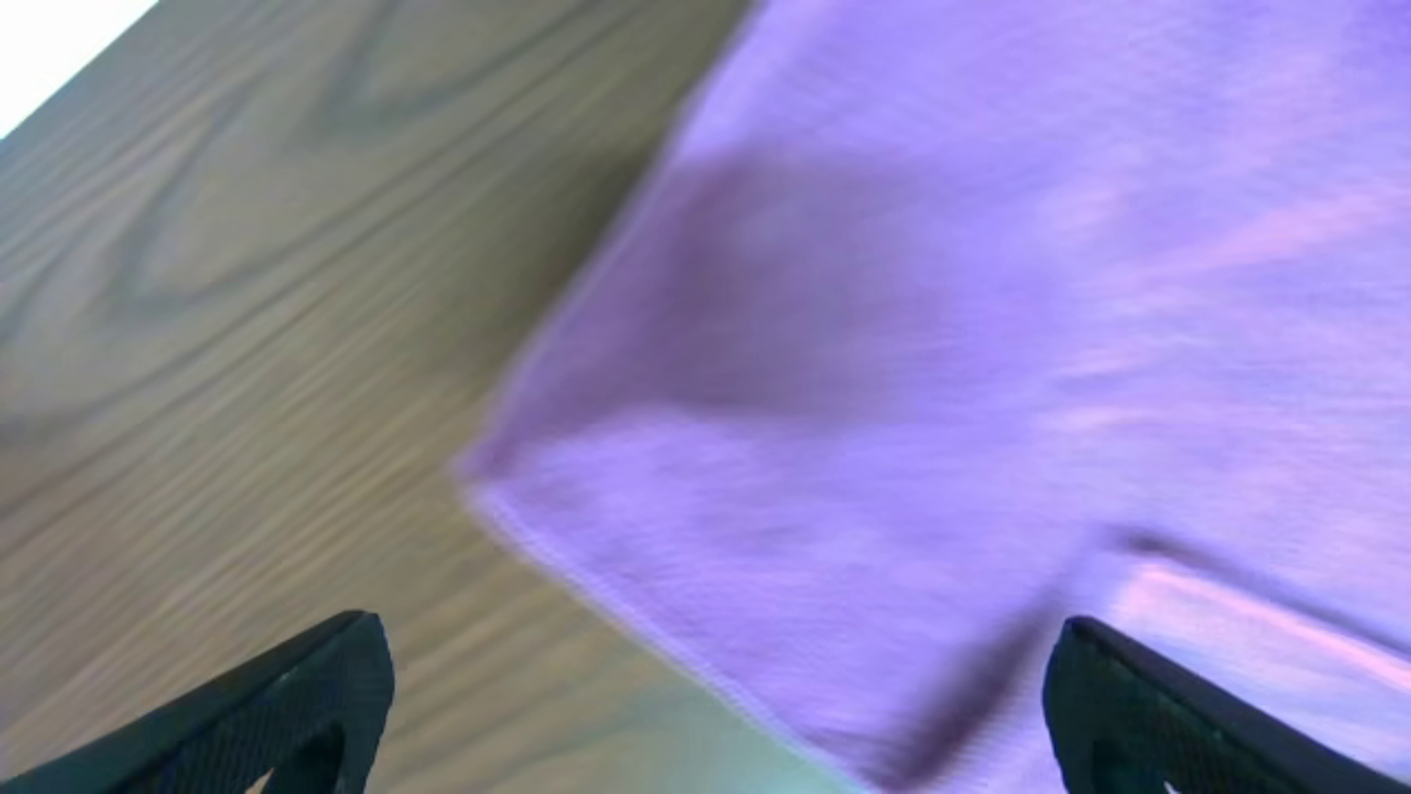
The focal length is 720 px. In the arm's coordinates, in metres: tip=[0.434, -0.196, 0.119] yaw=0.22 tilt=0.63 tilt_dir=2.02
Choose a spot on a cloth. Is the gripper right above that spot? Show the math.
Cloth: pixel (962, 378)
Spot straight below the gripper: (775, 574)
Offset right in the picture ≈ 0.057 m
Offset up in the picture ≈ 0.060 m
Picture right, in the arm's axes = (cos(yaw), sin(yaw)) = (cos(0.22), sin(0.22)) = (0.976, 0.218)
Picture up, in the arm's axes = (-sin(yaw), cos(yaw)) = (-0.218, 0.976)
Move = offset right * picture right + offset up * picture up = 0.057 * (0.976, 0.218) + 0.060 * (-0.218, 0.976) = (0.043, 0.071) m
New position = tip + move = (0.434, -0.196) + (0.043, 0.071) = (0.477, -0.125) m
Distance to move = sqrt(0.043^2 + 0.071^2) = 0.083 m
Lined up (within 0.02 m)? 0.083 >= 0.02, so no
